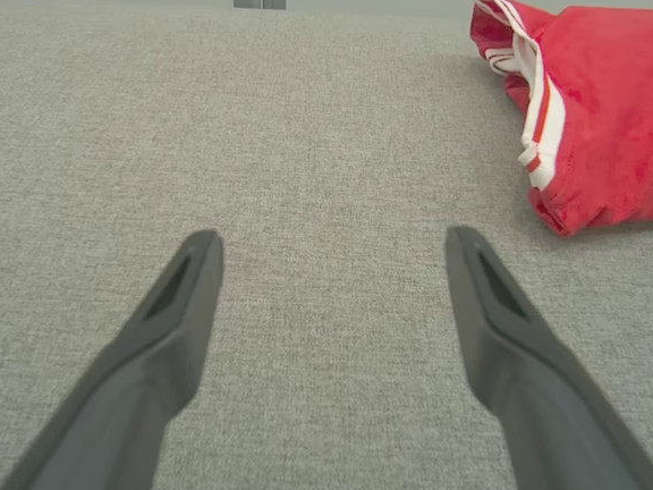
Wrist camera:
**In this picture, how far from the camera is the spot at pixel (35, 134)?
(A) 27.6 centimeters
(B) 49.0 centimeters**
(A)

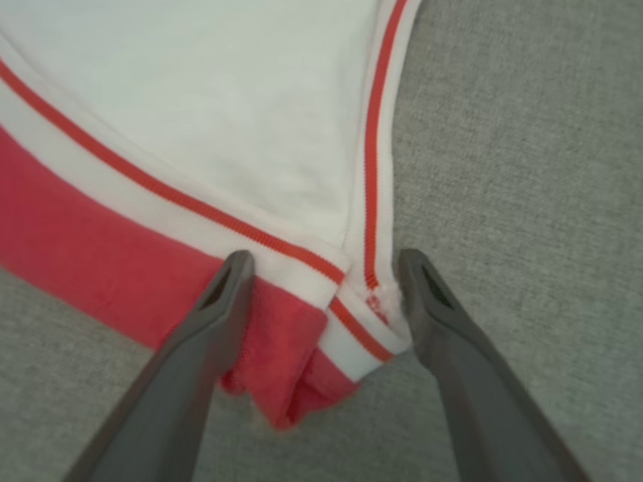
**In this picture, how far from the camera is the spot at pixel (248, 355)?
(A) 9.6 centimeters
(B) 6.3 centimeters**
(A)

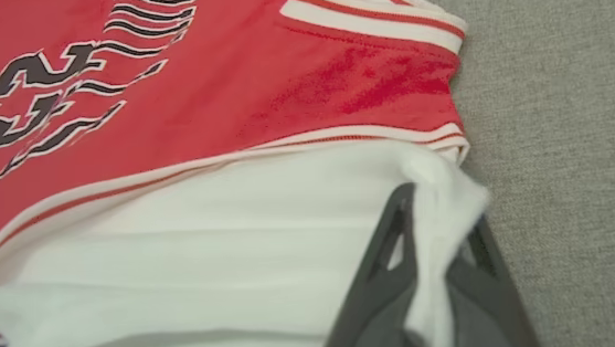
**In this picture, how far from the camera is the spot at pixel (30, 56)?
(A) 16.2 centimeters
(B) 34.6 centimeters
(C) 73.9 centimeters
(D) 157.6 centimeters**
(B)

